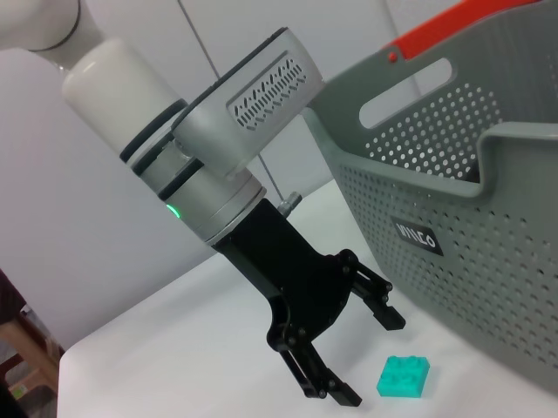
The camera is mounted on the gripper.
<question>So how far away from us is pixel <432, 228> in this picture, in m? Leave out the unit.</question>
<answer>0.328</answer>
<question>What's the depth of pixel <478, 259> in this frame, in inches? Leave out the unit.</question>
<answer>11.8</answer>
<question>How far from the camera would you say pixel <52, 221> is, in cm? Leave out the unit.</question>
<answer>70.5</answer>
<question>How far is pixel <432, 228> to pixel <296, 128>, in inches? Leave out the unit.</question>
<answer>18.9</answer>
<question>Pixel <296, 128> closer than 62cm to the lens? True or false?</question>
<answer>False.</answer>
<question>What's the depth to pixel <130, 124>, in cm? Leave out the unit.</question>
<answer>34.1</answer>
